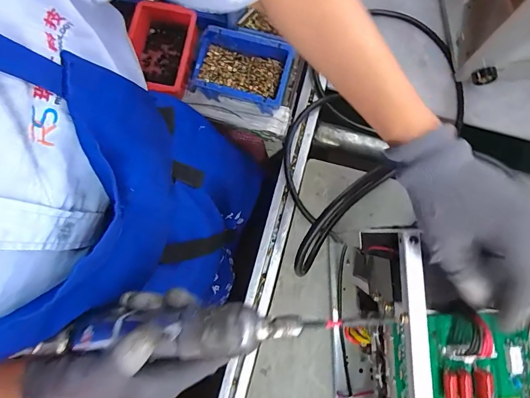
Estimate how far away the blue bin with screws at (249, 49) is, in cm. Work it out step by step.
Edge pixels: (196, 56), (288, 80)
True size across the line of sight ≈ 15.7 cm
Size in the image = sqrt((288 - 196)^2 + (80 - 56)^2) = 95 px
Focal length ≈ 360 px
Depth = focal length * true size / size in the image = 360 * 15.7 / 95 = 59.5 cm
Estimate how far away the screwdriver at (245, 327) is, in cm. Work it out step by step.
Edge pixels: (58, 334), (397, 322)
True size across the line of sight ≈ 27.5 cm
Size in the image = sqrt((397 - 58)^2 + (334 - 322)^2) = 339 px
Depth = focal length * true size / size in the image = 360 * 27.5 / 339 = 29.2 cm
